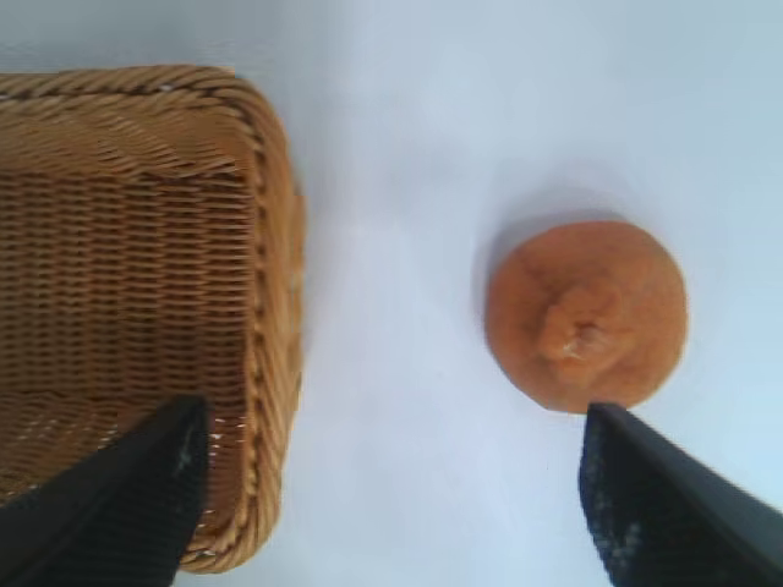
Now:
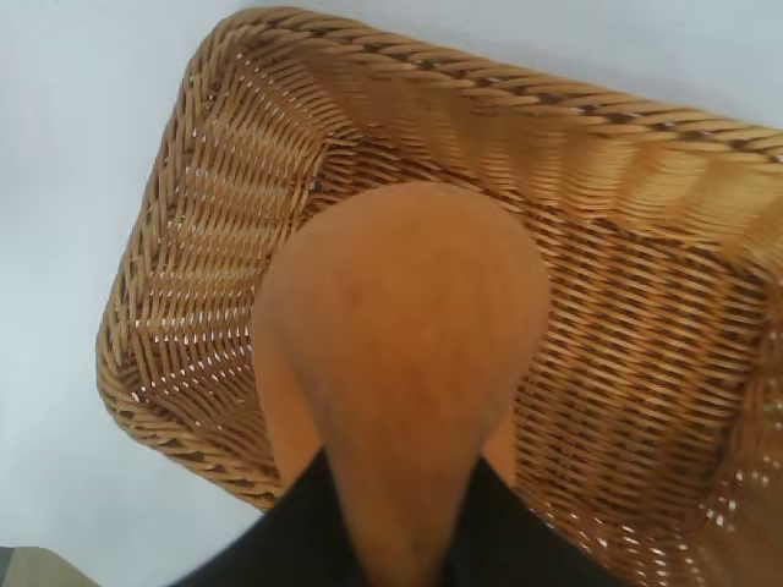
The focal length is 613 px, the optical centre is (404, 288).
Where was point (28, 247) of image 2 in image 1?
out of view
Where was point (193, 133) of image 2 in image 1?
out of view
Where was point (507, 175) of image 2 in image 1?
[46, 165]
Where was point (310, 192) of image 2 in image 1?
out of view
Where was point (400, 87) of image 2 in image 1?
out of view
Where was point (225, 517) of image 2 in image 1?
out of view
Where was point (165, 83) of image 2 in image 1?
out of view
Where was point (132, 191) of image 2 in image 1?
out of view
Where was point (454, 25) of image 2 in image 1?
out of view
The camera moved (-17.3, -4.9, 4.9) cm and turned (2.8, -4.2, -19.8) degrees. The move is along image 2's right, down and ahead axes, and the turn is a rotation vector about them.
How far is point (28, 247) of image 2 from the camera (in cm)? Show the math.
In image 1: out of view, so can't triangulate
Depth by eye ≈ 37.6 cm
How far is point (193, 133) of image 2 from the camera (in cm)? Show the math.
In image 1: out of view, so can't triangulate
Depth by eye ≈ 25.3 cm
